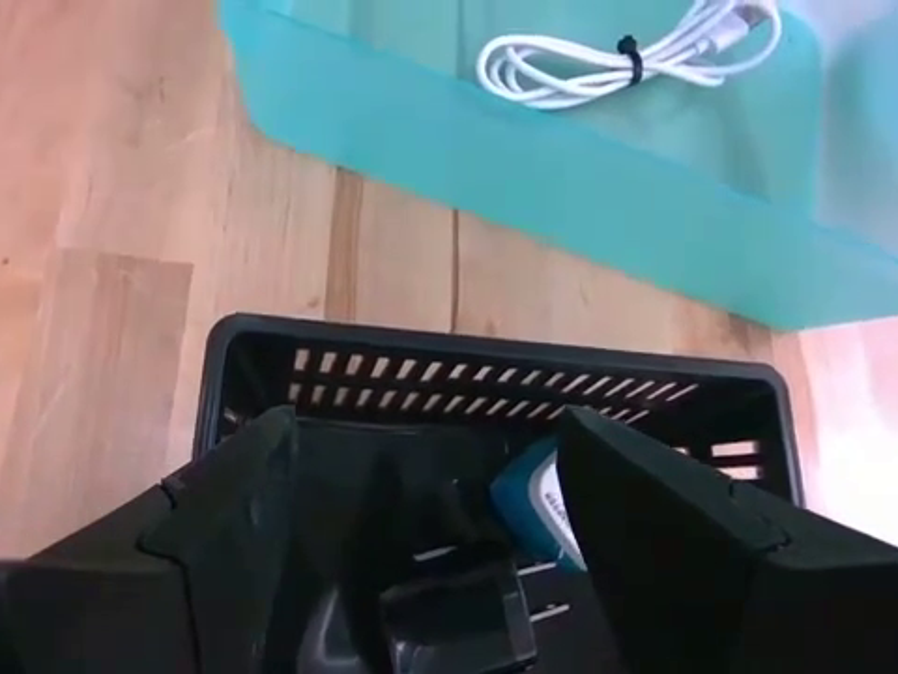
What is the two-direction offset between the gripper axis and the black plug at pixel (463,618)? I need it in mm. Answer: right 10 mm; down 65 mm
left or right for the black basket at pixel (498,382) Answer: right
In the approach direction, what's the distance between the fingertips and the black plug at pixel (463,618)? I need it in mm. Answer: about 22 mm
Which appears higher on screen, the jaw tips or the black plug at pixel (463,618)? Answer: the jaw tips
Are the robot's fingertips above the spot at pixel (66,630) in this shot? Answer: yes
